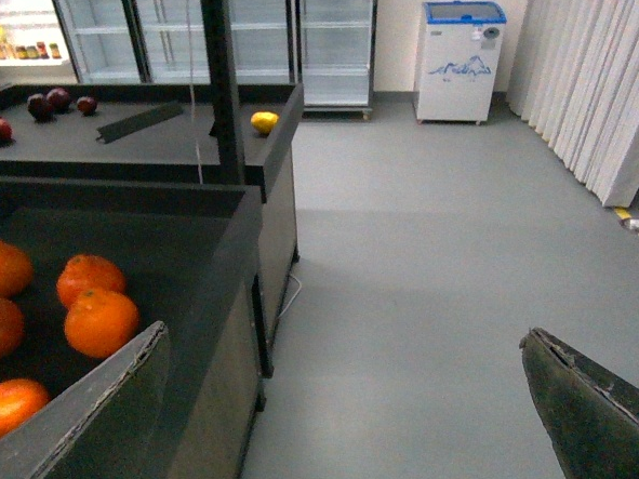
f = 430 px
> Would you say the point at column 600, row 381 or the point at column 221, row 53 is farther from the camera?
the point at column 221, row 53
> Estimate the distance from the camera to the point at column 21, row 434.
about 6.3 centimeters
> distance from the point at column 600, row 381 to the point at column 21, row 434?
about 9.8 centimeters
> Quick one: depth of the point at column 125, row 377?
about 7.8 centimeters
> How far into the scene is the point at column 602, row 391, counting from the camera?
about 7.6 centimeters
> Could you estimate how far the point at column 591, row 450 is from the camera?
about 7.9 centimeters
